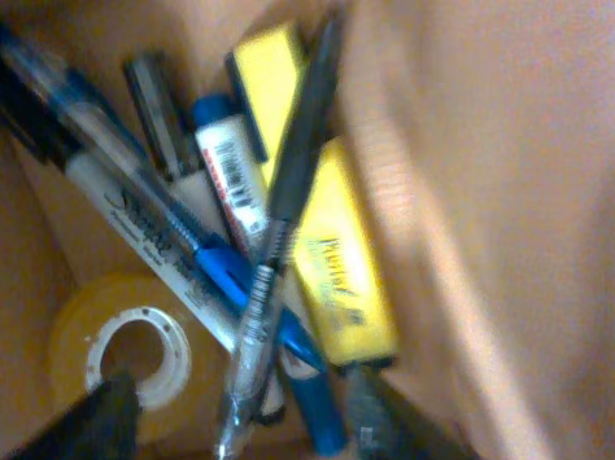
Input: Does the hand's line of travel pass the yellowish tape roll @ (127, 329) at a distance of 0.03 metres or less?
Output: no
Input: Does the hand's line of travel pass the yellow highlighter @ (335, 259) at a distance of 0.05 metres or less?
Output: yes
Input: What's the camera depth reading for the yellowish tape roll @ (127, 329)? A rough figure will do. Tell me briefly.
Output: Close to 0.14 metres.
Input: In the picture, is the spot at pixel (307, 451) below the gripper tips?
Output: Yes.
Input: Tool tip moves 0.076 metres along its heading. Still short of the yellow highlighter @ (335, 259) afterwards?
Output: no
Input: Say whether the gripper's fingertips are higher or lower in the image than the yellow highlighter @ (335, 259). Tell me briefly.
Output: The gripper's fingertips are lower in the image.
